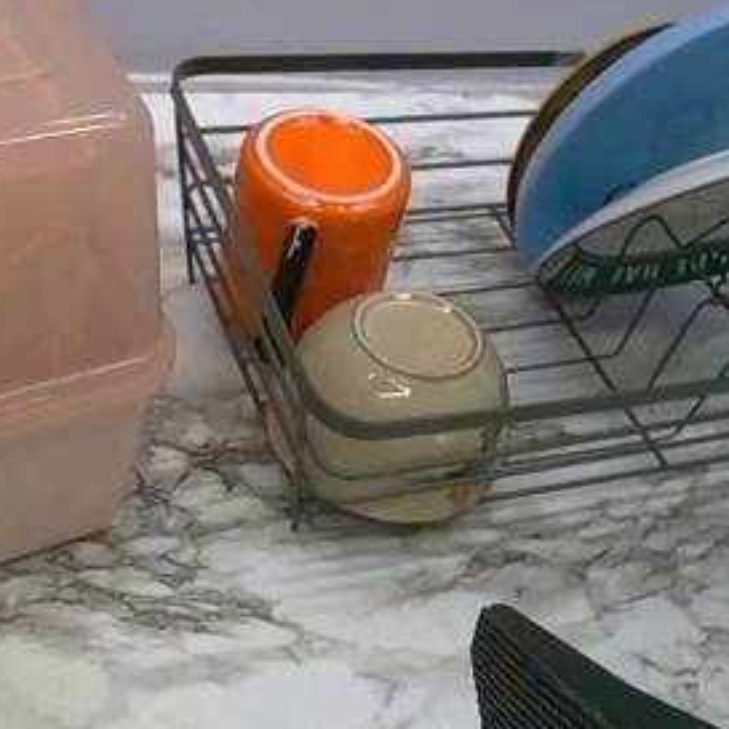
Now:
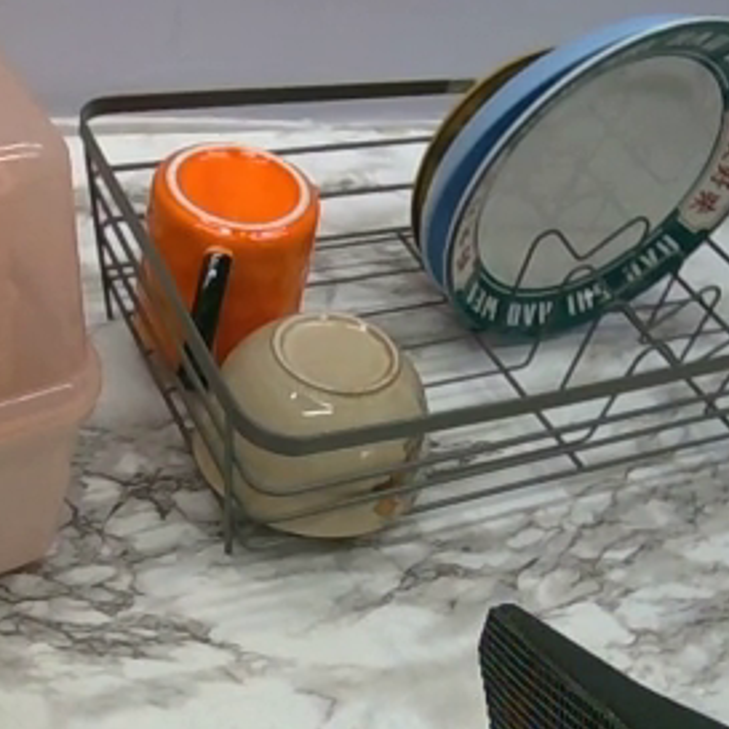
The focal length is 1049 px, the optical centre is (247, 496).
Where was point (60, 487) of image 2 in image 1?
[127, 457]
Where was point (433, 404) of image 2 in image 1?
[515, 392]
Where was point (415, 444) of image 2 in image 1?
[493, 433]
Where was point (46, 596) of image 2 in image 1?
[110, 566]
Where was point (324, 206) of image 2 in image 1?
[417, 179]
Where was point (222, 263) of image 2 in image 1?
[307, 234]
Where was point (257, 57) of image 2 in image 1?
[343, 16]
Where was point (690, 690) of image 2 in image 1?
out of view
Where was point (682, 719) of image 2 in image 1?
on the gripper
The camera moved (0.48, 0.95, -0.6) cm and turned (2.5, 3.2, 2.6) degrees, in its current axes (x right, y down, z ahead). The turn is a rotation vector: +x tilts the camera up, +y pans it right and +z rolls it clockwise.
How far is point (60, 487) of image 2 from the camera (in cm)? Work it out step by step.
In image 1: (127, 457)
Lens distortion: small
Corrected for the turn = (127, 457) rotated by (-2.5, -3.2, -2.6) degrees = (67, 510)
Disparity in y = 510 − 487 = 23 px
Pixels from centre = 510 − 496 = 14 px
Depth = (focal length × move down − pixels from centre × move ahead) / disparity = (1049 × 0.95 − 14 × (-0.6)) / 23 = (996.55 − (-8.4)) / 23 = 1004.95 / 23 = 43.7 cm
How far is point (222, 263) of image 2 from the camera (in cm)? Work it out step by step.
In image 1: (307, 234)
Lens distortion: small
Corrected for the turn = (307, 234) rotated by (-2.5, -3.2, -2.6) degrees = (237, 281)
Disparity in y = 281 − 263 = 18 px
Pixels from centre = 281 − 496 = -215 px
Depth = (focal length × move down − pixels from centre × move ahead) / disparity = (1049 × 0.95 − (-215) × (-0.6)) / 18 = (996.55 − 129) / 18 = 867.55 / 18 = 48.2 cm
